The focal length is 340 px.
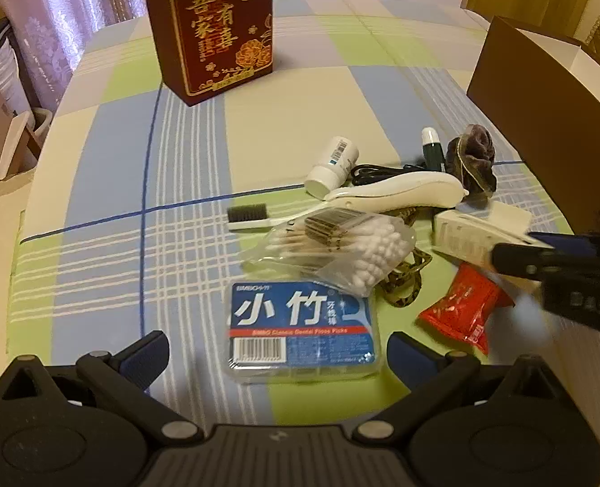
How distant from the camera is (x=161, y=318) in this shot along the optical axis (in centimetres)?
20.0

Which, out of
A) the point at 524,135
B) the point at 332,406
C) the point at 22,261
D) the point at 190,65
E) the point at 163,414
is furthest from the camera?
the point at 524,135

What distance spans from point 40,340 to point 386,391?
240mm

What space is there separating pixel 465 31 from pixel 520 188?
40.8 cm

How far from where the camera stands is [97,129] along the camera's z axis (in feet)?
0.95

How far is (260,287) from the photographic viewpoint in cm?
18.3

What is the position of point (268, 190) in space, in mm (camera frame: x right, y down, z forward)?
(-24, -42, 258)

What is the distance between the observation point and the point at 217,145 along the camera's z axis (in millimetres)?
280

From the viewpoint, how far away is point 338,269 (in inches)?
6.34

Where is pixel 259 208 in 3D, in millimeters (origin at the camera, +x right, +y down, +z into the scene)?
(-28, -25, 235)

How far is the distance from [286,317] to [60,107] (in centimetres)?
38.1

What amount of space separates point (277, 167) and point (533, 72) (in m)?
0.28

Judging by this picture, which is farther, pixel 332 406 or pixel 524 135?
pixel 524 135

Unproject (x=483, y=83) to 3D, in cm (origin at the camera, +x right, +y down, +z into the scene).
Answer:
(21.7, -18.8, 31.9)

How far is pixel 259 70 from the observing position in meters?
0.33

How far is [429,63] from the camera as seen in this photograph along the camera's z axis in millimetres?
388

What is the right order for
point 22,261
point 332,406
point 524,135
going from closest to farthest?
point 332,406, point 22,261, point 524,135

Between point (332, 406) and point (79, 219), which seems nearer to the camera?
point (332, 406)

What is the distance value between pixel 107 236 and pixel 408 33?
0.50 meters

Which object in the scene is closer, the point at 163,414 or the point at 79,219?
the point at 163,414

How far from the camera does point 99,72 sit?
1.146 ft

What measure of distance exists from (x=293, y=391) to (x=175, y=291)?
10.0 centimetres

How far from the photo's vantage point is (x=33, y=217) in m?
0.23
